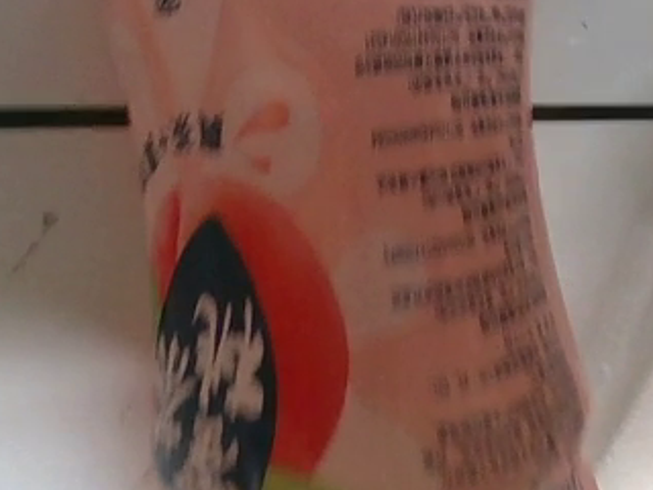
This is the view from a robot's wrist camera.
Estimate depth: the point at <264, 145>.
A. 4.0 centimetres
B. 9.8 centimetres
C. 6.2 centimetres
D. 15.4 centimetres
B. 9.8 centimetres
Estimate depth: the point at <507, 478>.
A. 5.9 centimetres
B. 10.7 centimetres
B. 10.7 centimetres
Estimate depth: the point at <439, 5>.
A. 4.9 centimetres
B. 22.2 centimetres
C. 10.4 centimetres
C. 10.4 centimetres
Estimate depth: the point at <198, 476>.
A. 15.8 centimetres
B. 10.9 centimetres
B. 10.9 centimetres
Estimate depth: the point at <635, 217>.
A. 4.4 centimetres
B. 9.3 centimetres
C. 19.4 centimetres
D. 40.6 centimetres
C. 19.4 centimetres
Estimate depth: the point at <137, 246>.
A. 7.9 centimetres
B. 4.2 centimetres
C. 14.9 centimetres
C. 14.9 centimetres
